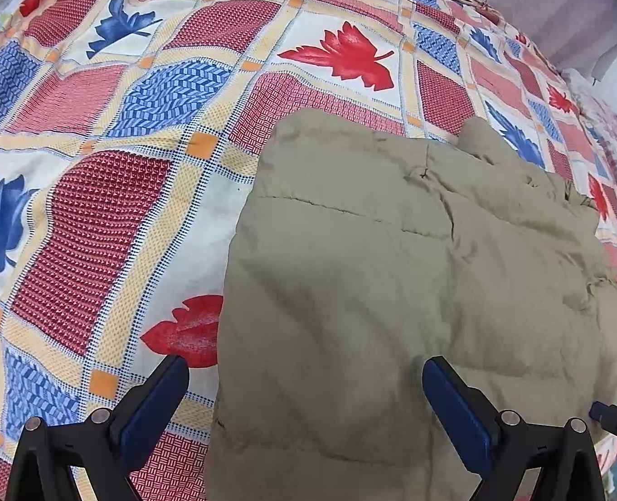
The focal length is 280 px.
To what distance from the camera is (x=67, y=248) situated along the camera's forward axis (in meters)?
0.144

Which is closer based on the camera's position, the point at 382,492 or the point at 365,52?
the point at 382,492

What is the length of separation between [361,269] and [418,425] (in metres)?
0.077

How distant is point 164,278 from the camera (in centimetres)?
15.4

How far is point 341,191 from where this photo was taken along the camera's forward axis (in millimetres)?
148

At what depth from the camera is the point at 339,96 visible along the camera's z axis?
241mm

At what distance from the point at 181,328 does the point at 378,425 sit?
0.118 m

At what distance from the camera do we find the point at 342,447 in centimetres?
10.0

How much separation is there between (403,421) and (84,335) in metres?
0.185

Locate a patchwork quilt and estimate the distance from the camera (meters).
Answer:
(88,202), 0.153 meters

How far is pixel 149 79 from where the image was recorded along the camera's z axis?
19.7 centimetres

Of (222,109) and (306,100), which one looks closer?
(222,109)

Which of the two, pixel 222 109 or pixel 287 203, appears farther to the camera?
pixel 222 109

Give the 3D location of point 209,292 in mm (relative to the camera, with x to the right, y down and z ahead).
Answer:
(-60, 25, 160)

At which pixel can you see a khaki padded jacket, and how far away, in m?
(414, 292), 0.121 m

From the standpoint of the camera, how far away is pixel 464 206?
0.151 metres

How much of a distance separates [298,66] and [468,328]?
0.274 meters

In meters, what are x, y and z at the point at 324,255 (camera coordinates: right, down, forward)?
(0.007, 0.002, 0.124)

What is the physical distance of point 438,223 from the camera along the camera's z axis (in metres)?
0.143
